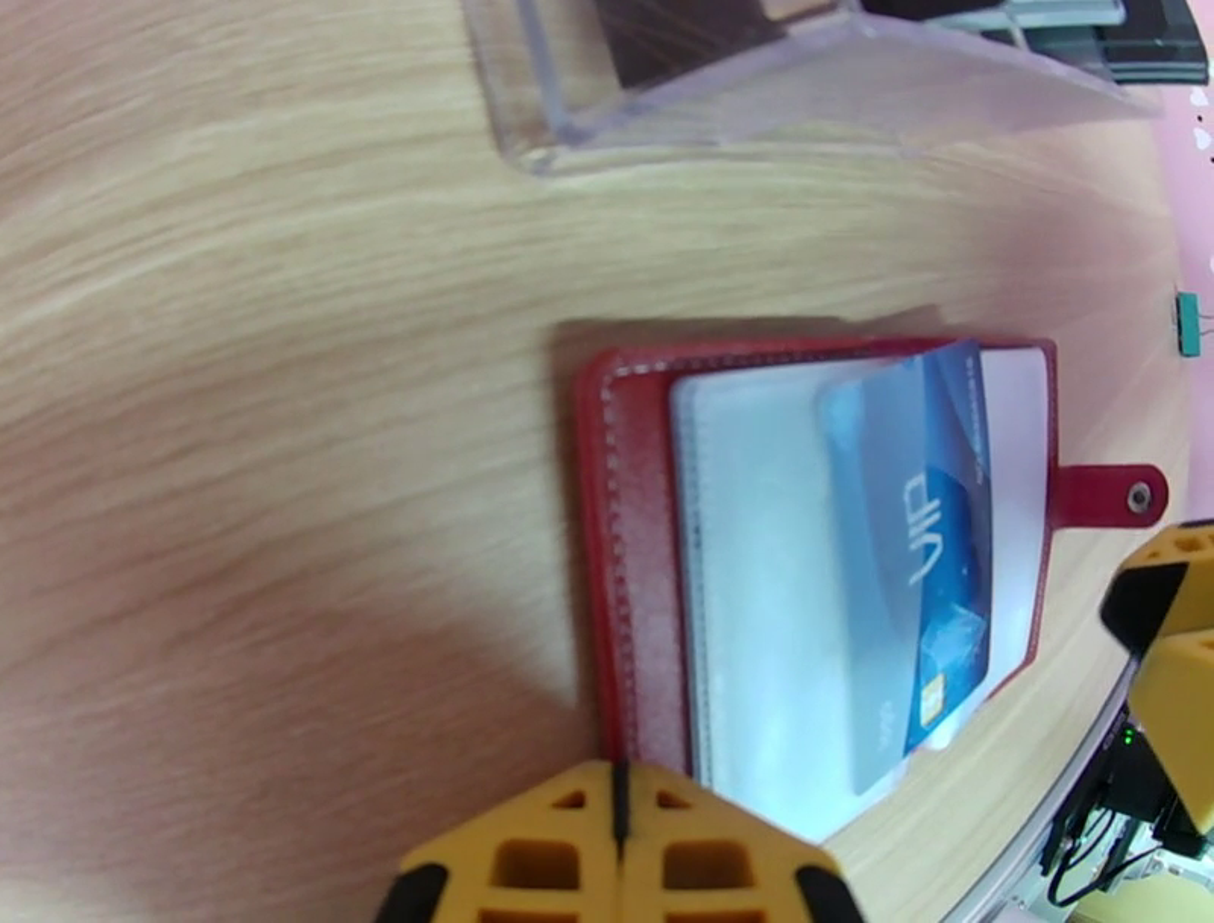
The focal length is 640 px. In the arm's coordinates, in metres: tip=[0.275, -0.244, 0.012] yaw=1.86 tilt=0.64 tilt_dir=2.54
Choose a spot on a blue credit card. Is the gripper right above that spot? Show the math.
Blue credit card: pixel (903, 427)
Spot straight below the gripper: (607, 772)
Gap right in the picture: about 0.053 m
Gap up in the picture: about 0.054 m
Picture right, in the arm's axes = (cos(yaw), sin(yaw)) = (cos(1.86), sin(1.86)) = (-0.285, 0.958)
Picture up, in the arm's axes = (-sin(yaw), cos(yaw)) = (-0.958, -0.285)
Move = gap right * picture right + gap up * picture up = 0.053 * (-0.285, 0.958) + 0.054 * (-0.958, -0.285) = (-0.067, 0.035) m
Goal = tip + move = (0.275, -0.244) + (-0.067, 0.035) = (0.208, -0.209) m
Length of the move = sqrt((-0.067)^2 + 0.035^2) = 0.076 m
Lined up (within 0.02 m)? 0.076 >= 0.02, so no
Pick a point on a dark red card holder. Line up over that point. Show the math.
Dark red card holder: pixel (625, 453)
Spot straight below the gripper: (607, 772)
Gap right in the picture: about -0.001 m
Gap up in the picture: about 0.052 m
Picture right, in the arm's axes = (cos(yaw), sin(yaw)) = (cos(1.86), sin(1.86)) = (-0.285, 0.958)
Picture up, in the arm's axes = (-sin(yaw), cos(yaw)) = (-0.958, -0.285)
Move = gap right * picture right + gap up * picture up = -0.001 * (-0.285, 0.958) + 0.052 * (-0.958, -0.285) = (-0.050, -0.016) m
Goal = tip + move = (0.275, -0.244) + (-0.050, -0.016) = (0.225, -0.260) m
Length of the move = sqrt((-0.050)^2 + (-0.016)^2) = 0.052 m
Lined up to begin with (within 0.02 m)? 0.052 >= 0.02, so no
